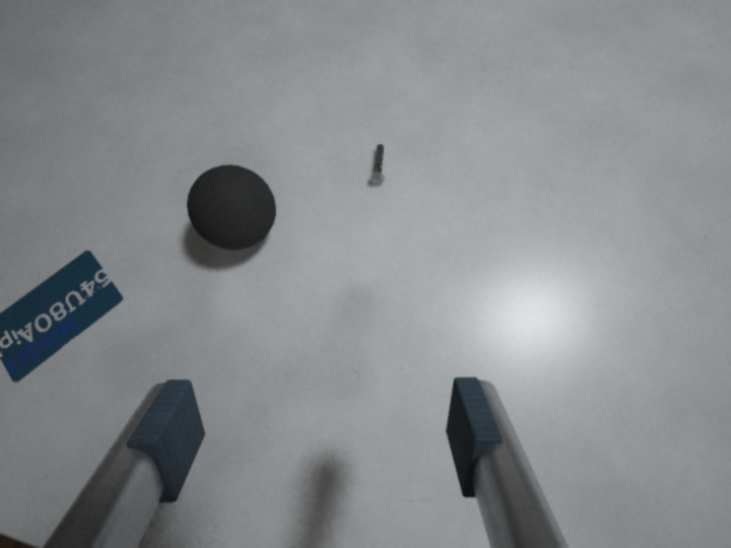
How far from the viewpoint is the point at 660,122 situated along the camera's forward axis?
0.289m

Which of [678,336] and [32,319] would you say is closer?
[678,336]

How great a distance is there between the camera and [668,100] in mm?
296

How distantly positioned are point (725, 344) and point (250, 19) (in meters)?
0.456

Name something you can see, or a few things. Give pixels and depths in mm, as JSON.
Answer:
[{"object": "card", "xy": [55, 314], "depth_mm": 263}, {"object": "bolt", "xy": [378, 174], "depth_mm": 277}, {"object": "ball", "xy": [231, 207], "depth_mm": 225}]

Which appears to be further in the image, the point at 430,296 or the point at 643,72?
the point at 643,72

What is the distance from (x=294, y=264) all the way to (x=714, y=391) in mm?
277

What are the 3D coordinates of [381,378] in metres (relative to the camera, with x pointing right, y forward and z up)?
(0.010, 0.237, -0.067)

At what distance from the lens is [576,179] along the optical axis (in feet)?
0.909

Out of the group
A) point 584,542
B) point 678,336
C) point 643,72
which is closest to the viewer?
point 584,542

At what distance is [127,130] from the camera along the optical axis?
31.5 centimetres

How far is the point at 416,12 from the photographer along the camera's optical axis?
13.49 inches

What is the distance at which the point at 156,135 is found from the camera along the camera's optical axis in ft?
1.022

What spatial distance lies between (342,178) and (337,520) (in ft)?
0.750

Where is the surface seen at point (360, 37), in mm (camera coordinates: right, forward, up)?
(-4, 336, 215)

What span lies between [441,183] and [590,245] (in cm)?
11.3

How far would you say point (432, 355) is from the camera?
0.240m

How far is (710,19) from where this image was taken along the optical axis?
321mm
